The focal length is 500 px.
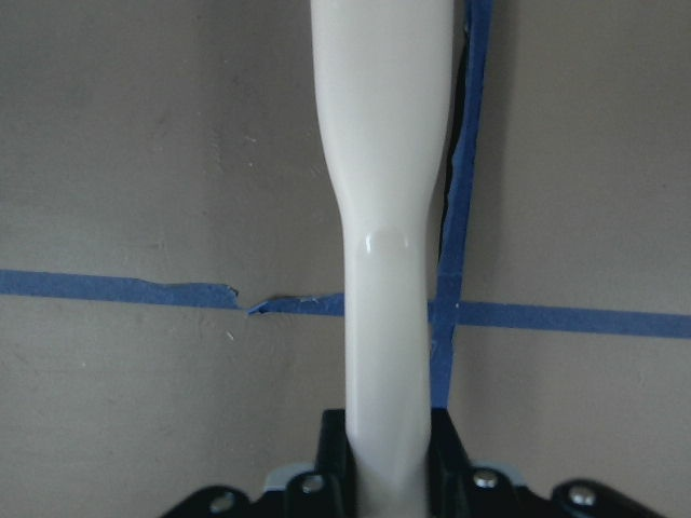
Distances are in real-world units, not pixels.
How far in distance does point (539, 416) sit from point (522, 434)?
1.1 cm

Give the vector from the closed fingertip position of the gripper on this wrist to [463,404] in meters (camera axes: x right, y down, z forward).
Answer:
(0.036, 0.001, 0.046)

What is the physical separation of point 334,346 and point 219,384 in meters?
0.049

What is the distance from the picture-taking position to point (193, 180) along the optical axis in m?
0.190

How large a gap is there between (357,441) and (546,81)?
142 mm

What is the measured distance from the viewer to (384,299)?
0.133 m

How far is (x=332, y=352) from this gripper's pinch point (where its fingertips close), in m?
0.050

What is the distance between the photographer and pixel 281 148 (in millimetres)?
188

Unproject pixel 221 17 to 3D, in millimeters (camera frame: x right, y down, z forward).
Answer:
(-45, -87, 179)

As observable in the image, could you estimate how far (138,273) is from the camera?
196 millimetres

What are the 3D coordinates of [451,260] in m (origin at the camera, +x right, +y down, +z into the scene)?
(0.041, 0.000, 0.195)

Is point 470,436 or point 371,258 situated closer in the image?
point 371,258

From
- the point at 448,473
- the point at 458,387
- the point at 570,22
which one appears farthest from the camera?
the point at 458,387

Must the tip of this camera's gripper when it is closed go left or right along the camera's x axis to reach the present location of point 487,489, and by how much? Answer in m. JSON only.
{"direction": "right", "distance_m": 0.019}

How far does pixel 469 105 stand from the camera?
184mm

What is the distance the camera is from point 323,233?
19.3cm

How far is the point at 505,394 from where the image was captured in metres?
0.205

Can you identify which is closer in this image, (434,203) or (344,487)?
(344,487)

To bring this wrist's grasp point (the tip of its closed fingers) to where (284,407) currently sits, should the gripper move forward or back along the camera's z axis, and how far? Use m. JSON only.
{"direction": "forward", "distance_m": 0.046}

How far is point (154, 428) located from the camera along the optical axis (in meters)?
0.208

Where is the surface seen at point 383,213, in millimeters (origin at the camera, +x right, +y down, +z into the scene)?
(10, -13, 133)

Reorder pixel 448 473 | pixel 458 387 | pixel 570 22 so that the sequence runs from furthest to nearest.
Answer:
pixel 458 387 → pixel 570 22 → pixel 448 473

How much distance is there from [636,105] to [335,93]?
0.397ft

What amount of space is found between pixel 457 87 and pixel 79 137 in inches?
5.56

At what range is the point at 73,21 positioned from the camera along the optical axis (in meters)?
0.179

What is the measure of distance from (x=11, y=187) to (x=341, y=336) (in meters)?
0.139

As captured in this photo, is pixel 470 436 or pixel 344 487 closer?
pixel 344 487
